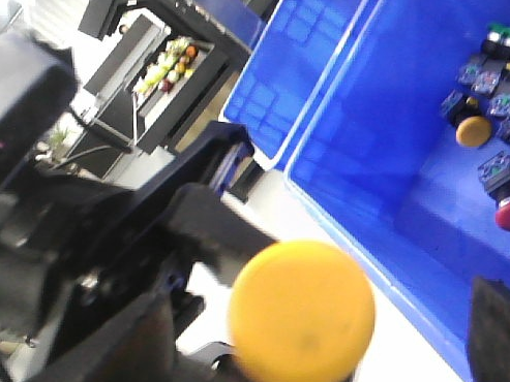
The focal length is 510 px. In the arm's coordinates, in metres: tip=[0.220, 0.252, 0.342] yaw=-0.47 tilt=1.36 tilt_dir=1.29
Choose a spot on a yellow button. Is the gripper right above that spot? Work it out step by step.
Yellow button: at (300, 309)
Where the gripper would land: (353, 344)
Offset right in the picture ≈ -0.008 m
Offset up in the picture ≈ 0.009 m
Picture right, in the arm's axes = (cos(yaw), sin(yaw)) = (cos(-0.47), sin(-0.47)) = (0.892, -0.453)
Picture up, in the arm's axes = (-sin(yaw), cos(yaw)) = (0.453, 0.892)
Move = offset right * picture right + offset up * picture up = -0.008 * (0.892, -0.453) + 0.009 * (0.453, 0.892) = (-0.003, 0.012) m
New position = tip + move = (0.220, 0.252) + (-0.003, 0.012) = (0.217, 0.264) m
Length of the move = sqrt((-0.003)^2 + 0.012^2) = 0.012 m
Lined up (within 0.02 m)? 0.012 < 0.02, so yes
